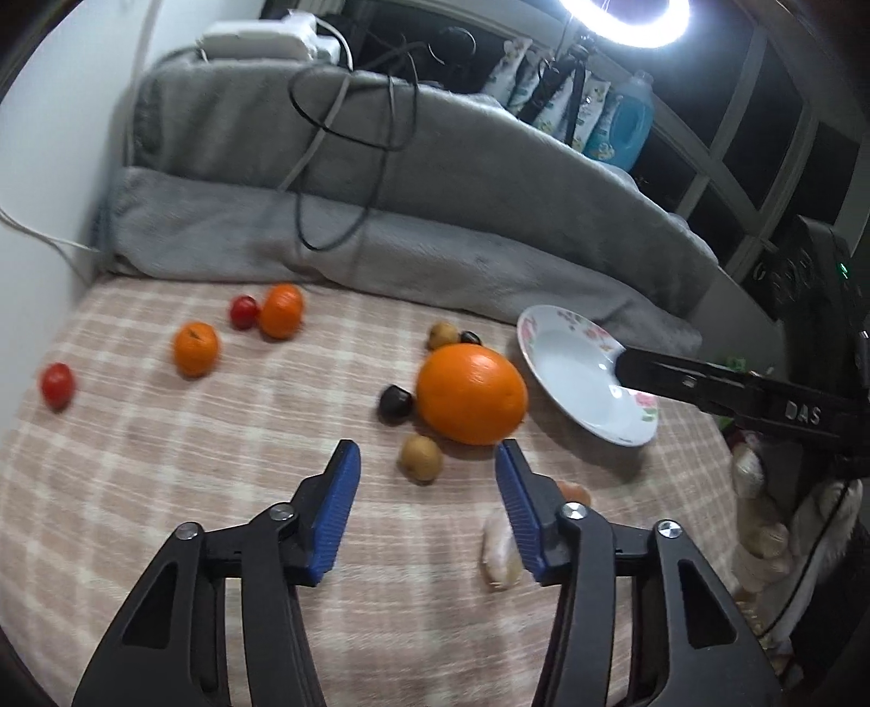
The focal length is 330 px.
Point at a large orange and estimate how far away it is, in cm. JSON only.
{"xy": [472, 396], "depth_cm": 19.0}
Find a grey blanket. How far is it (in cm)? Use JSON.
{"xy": [164, 227], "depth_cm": 21.8}
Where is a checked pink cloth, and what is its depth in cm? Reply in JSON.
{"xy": [149, 450], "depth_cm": 13.7}
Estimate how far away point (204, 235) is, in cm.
24.0
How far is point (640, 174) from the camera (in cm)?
98.8
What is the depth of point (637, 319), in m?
0.389
